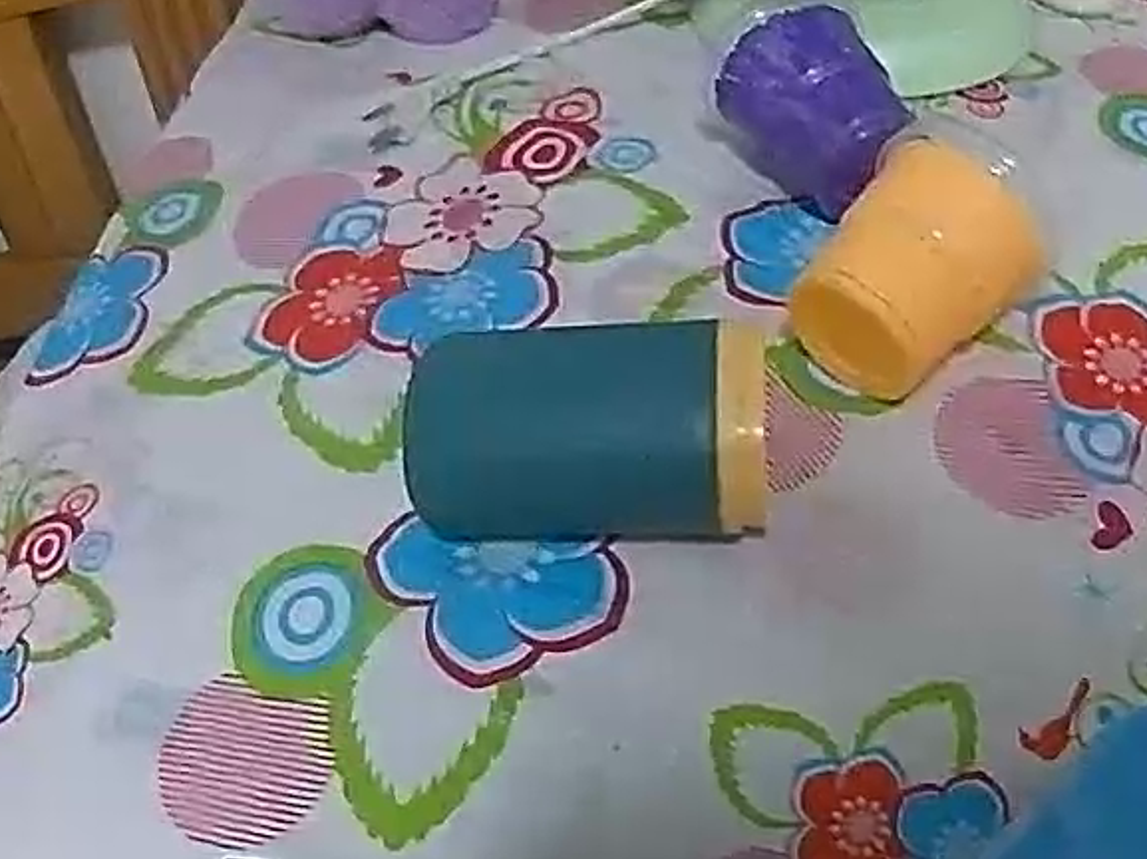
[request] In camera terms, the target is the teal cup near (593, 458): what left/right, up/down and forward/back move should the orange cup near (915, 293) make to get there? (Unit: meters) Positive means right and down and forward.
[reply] (-0.100, 0.057, -0.037)
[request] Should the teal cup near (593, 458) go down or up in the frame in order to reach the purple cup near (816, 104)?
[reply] up
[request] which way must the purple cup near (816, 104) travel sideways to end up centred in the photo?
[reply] left
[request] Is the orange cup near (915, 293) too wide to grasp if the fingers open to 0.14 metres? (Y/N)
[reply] N
